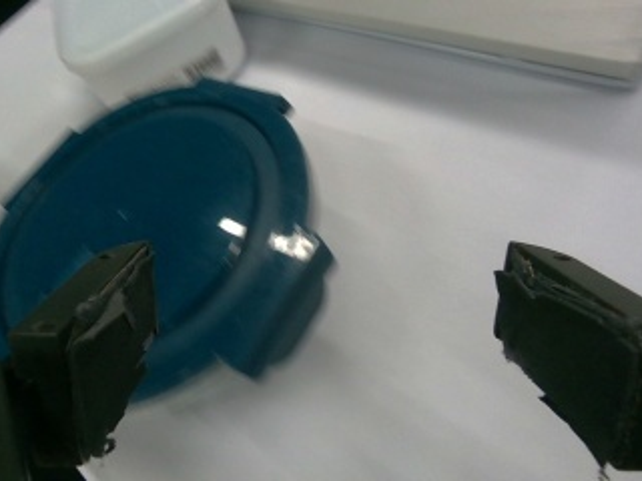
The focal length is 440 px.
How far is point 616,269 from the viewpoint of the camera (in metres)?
0.183

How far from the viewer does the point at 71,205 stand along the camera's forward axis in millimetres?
179

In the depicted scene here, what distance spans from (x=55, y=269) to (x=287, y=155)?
0.335 ft

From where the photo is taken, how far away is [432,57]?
26.5cm

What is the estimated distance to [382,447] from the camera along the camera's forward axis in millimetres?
171

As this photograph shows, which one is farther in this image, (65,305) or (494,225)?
(494,225)

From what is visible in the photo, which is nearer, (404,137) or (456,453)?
(456,453)

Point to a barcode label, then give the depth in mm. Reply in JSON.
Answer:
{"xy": [197, 67], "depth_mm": 278}

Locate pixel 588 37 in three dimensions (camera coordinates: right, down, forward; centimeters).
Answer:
(13.3, -10.1, 22.6)

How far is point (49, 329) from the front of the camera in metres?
0.061

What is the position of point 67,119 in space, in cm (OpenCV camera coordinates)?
(-20.3, -9.7, 33.1)

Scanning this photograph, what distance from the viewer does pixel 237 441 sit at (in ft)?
0.605

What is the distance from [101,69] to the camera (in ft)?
0.826

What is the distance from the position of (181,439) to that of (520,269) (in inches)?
6.52

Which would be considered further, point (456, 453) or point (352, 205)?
point (352, 205)

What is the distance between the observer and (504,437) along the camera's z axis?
0.536 feet

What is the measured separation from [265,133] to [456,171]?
0.103 metres
